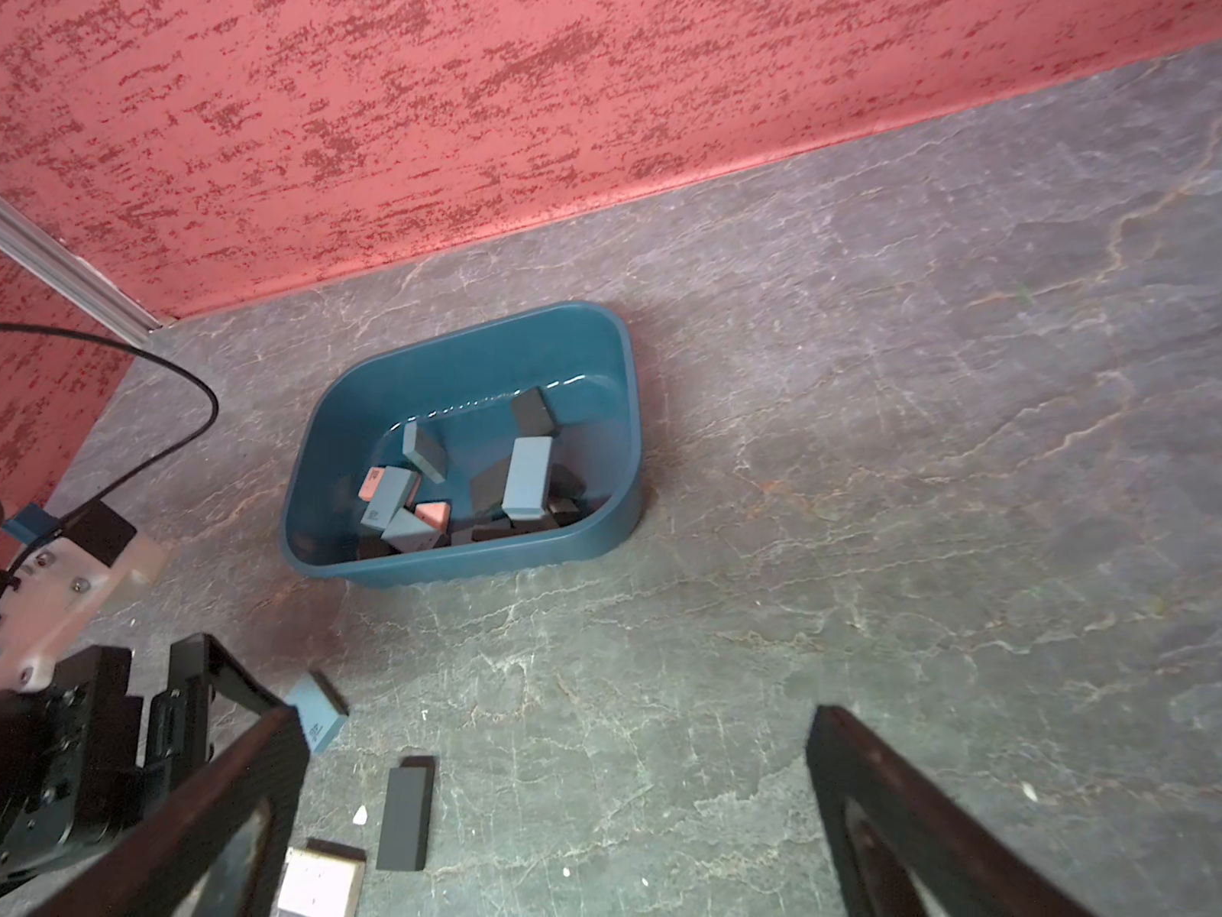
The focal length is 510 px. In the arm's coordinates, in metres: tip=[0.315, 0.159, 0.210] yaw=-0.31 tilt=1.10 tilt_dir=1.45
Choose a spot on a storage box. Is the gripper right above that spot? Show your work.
Storage box: at (481, 555)
Going straight down, the gripper lands at: (701, 799)
Error right in the picture ≈ -0.100 m
Error up in the picture ≈ 0.108 m
Picture right, in the arm's axes = (cos(yaw), sin(yaw)) = (cos(-0.31), sin(-0.31)) = (0.952, -0.305)
Picture up, in the arm's axes = (-sin(yaw), cos(yaw)) = (0.305, 0.952)
Move = error right * picture right + error up * picture up = -0.100 * (0.952, -0.305) + 0.108 * (0.305, 0.952) = (-0.062, 0.133) m
Goal = tip + move = (0.315, 0.159) + (-0.062, 0.133) = (0.253, 0.292) m
Length of the move = sqrt((-0.062)^2 + 0.133^2) = 0.147 m
Lined up (within 0.02 m)? 0.147 >= 0.02, so no
